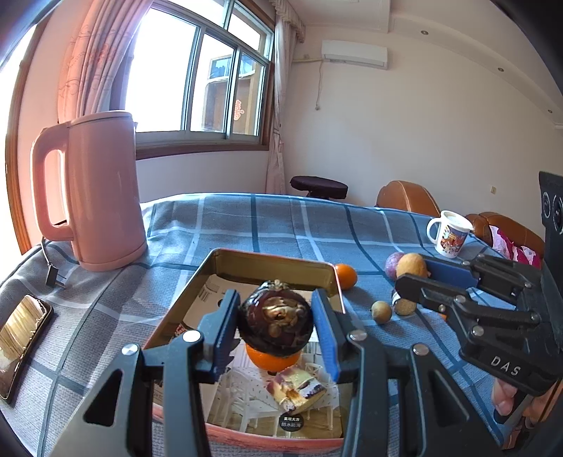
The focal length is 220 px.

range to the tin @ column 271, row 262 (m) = 0.262
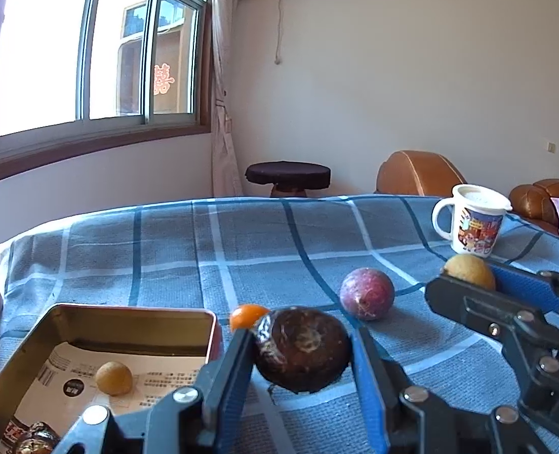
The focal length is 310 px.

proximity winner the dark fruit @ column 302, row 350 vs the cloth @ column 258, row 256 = dark fruit
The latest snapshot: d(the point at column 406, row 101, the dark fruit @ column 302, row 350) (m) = 2.572
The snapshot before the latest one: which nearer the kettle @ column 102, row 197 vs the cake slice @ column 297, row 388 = cake slice
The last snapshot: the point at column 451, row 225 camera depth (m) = 0.455
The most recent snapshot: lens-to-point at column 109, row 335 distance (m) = 0.221
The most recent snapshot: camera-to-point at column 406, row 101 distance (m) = 2.214
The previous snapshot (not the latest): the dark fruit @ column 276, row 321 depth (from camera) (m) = 0.101
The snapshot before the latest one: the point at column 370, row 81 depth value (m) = 1.836
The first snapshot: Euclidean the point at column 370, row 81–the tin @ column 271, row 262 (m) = 2.727
